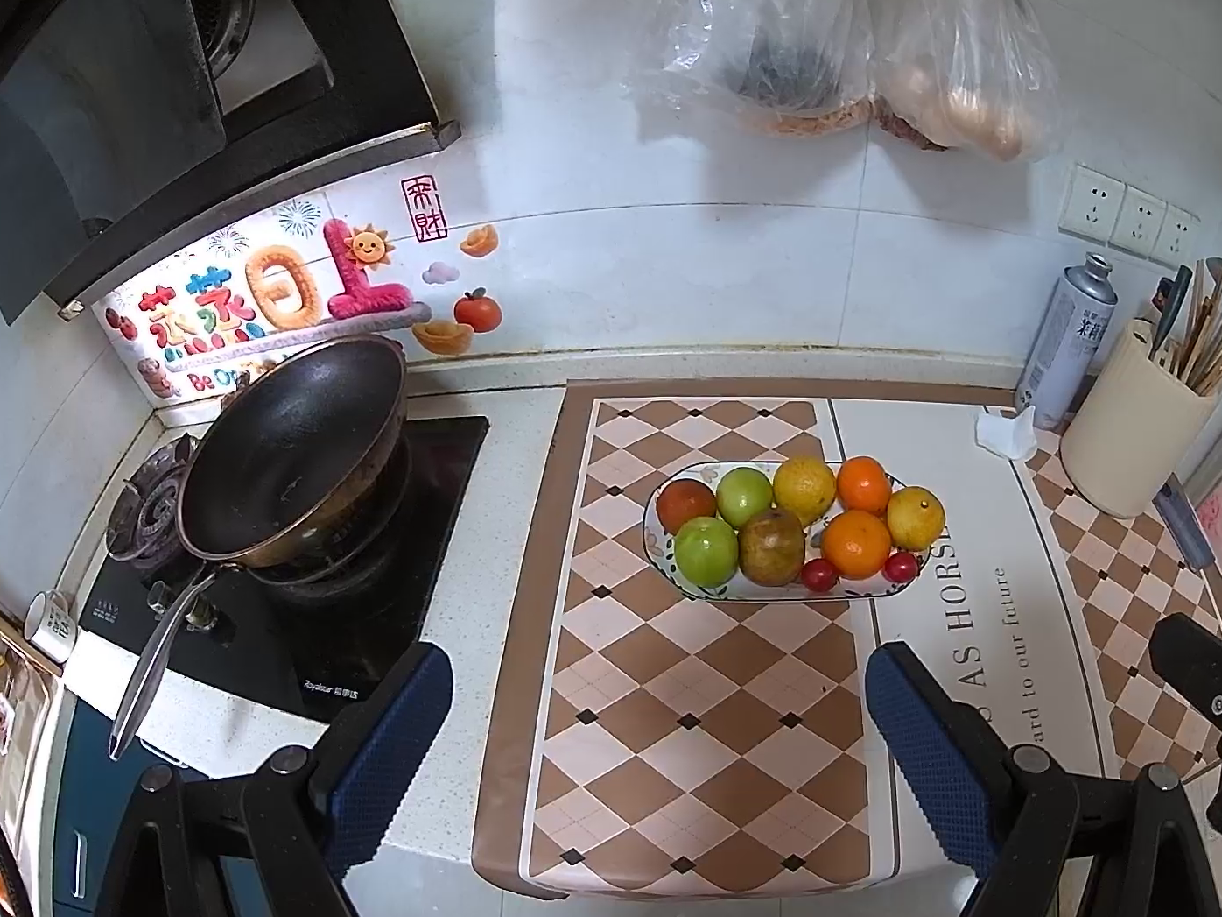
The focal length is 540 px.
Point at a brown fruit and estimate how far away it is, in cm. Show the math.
Position in the image: (772, 546)
Endpoints: (770, 509), (774, 586)
Span in pixels = sqrt((774 - 770)^2 + (586 - 509)^2) = 77 px
Real span ≈ 6.5 cm
Distance = focal length * real span / span in pixels = 540 * 6.5 / 77 = 45.6 cm
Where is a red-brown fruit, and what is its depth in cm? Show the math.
Position in the image: (685, 505)
Endpoints: (657, 515), (710, 489)
Span in pixels = sqrt((710 - 657)^2 + (515 - 489)^2) = 59 px
Real span ≈ 5.2 cm
Distance = focal length * real span / span in pixels = 540 * 5.2 / 59 = 47.6 cm
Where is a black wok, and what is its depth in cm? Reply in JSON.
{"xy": [294, 457], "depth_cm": 53.5}
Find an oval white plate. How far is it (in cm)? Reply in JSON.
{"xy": [873, 587], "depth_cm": 44.2}
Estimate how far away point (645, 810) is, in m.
0.358
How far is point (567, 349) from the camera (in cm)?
65.3
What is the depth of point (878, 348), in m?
0.621
